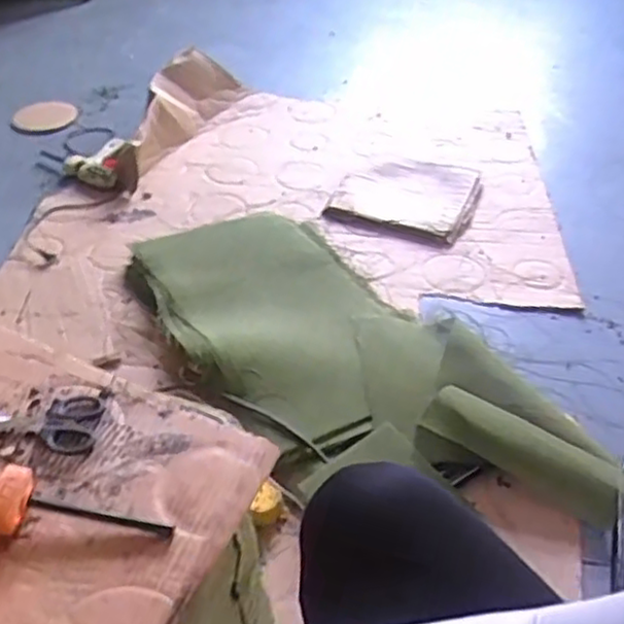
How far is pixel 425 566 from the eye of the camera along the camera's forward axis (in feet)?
1.747

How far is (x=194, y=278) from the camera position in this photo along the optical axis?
1263 mm

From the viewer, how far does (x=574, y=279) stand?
1.377 metres

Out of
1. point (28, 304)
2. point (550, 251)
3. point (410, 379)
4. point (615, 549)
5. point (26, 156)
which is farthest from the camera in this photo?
point (26, 156)

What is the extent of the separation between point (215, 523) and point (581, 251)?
107.8 centimetres

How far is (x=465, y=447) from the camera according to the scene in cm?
103.9

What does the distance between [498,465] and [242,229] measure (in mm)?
660

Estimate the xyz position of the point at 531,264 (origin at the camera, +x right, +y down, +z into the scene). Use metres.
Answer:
(0.421, -0.092, 1.405)

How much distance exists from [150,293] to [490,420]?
614 mm

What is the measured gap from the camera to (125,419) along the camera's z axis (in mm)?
680

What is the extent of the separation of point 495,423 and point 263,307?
0.420 meters

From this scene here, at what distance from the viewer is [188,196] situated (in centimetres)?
152.4

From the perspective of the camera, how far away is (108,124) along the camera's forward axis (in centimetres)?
177.7

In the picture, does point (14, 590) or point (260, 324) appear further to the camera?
point (260, 324)

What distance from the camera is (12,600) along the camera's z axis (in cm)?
55.7

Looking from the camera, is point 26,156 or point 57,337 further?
point 26,156

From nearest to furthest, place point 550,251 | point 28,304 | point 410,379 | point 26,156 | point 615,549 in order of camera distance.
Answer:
point 615,549, point 410,379, point 28,304, point 550,251, point 26,156

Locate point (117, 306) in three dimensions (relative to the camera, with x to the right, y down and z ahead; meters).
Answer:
(-0.342, -0.010, 1.281)

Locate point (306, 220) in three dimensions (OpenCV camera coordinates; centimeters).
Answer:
(-1.2, -18.7, 149.9)

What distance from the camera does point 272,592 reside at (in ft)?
2.985

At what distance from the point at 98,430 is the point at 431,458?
0.531m

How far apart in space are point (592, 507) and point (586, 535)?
41 mm

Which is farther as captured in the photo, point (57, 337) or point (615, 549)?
point (57, 337)
